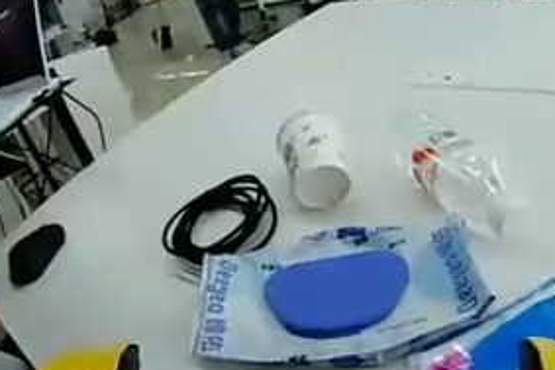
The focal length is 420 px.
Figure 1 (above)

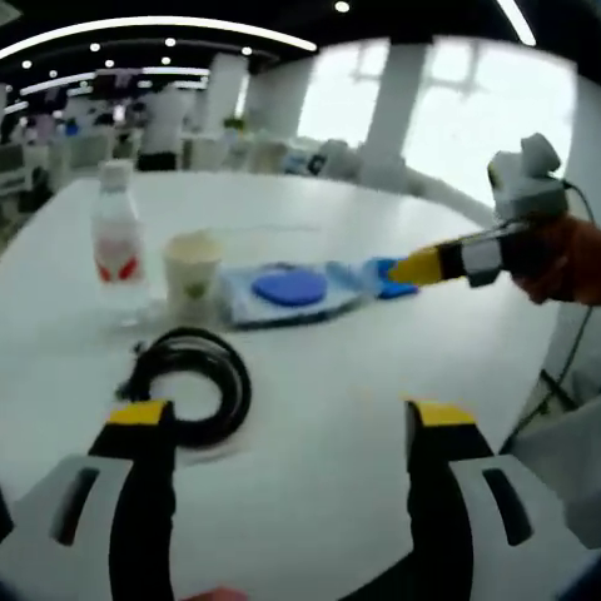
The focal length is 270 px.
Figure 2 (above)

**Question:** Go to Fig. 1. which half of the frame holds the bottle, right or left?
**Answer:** Right.

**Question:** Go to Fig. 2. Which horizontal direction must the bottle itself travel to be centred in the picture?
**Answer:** Right.

